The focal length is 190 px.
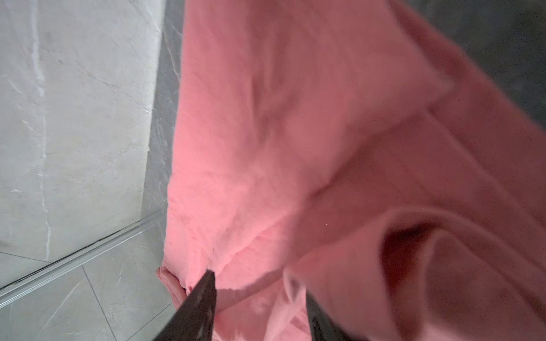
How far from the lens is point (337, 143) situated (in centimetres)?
7.6

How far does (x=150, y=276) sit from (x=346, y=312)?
0.82 m

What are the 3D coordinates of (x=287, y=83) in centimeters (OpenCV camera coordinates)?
(1.1, -3.6, 8.3)

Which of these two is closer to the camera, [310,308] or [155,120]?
[310,308]

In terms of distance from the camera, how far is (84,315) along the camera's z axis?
57.0 cm

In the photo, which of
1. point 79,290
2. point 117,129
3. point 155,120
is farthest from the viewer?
point 79,290

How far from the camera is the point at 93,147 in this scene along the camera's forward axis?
254 millimetres

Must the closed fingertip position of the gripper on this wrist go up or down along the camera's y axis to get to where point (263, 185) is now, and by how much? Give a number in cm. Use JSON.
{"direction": "up", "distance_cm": 4.2}

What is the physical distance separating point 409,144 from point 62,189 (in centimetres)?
41.9

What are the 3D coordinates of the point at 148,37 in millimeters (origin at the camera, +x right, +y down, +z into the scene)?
(-101, -113, 172)

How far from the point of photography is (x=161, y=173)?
259 millimetres

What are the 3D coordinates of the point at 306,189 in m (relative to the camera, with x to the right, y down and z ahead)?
(0.023, 0.009, 0.095)

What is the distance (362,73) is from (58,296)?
87.8 cm

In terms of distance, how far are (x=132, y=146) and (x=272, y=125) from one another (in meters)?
0.29

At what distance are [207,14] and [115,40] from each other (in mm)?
125

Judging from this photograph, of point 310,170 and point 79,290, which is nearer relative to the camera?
point 310,170

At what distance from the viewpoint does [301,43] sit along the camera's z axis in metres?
0.07

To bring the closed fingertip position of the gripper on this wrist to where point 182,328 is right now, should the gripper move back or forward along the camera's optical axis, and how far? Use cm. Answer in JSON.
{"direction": "back", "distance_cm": 3.3}

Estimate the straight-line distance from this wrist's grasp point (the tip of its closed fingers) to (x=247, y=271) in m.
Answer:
0.09

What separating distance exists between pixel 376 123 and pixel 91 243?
2.751 feet

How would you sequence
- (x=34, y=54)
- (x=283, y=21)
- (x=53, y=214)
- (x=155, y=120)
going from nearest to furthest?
(x=283, y=21)
(x=34, y=54)
(x=155, y=120)
(x=53, y=214)

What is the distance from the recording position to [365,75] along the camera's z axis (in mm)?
64

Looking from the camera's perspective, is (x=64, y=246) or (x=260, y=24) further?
(x=64, y=246)

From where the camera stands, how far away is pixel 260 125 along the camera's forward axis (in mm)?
102

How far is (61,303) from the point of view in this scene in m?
0.56

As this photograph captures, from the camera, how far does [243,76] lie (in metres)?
0.10

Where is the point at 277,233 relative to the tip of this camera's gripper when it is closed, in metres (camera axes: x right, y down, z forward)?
(0.012, -0.012, 0.031)
